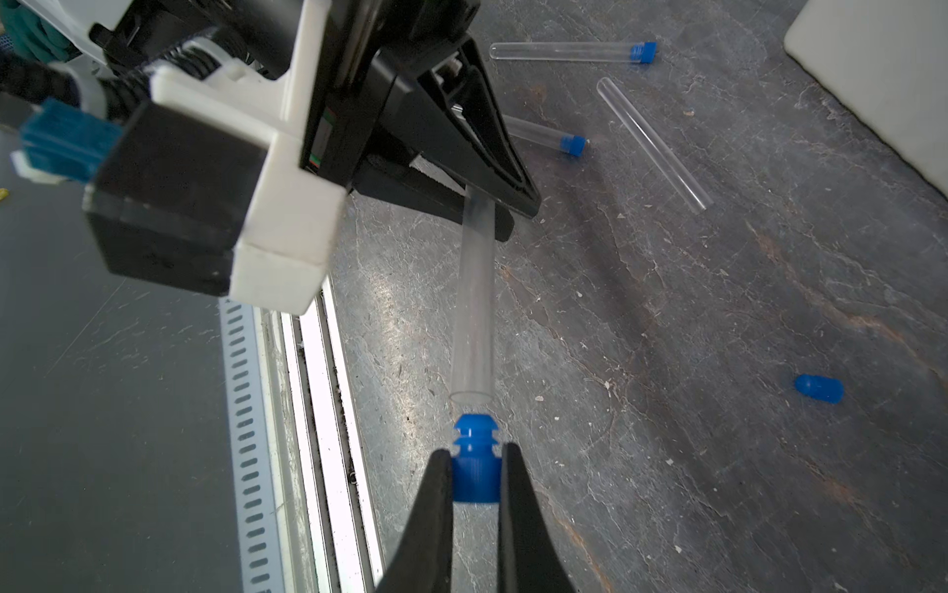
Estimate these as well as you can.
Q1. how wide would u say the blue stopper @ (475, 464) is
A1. 0.5 inches

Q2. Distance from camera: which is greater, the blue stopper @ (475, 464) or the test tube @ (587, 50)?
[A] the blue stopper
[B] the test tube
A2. B

